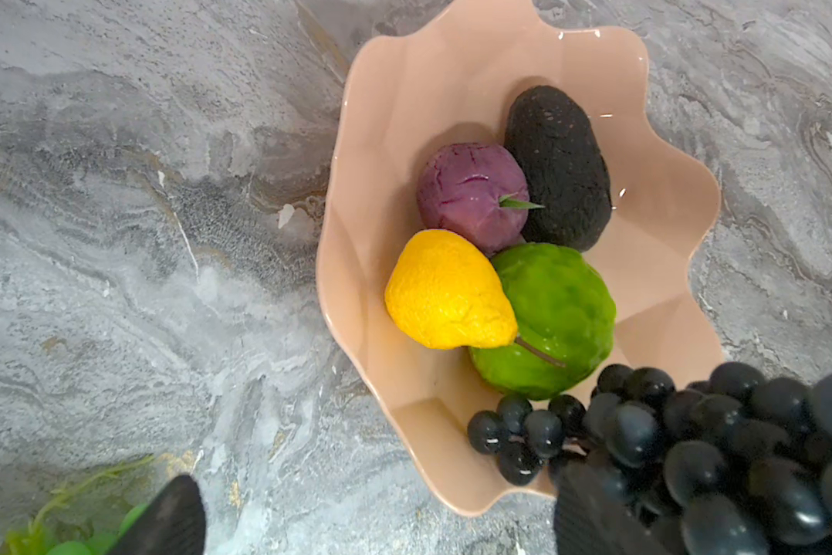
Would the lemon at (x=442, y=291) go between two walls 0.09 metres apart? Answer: Yep
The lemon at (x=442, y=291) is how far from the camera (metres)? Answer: ~0.230 metres
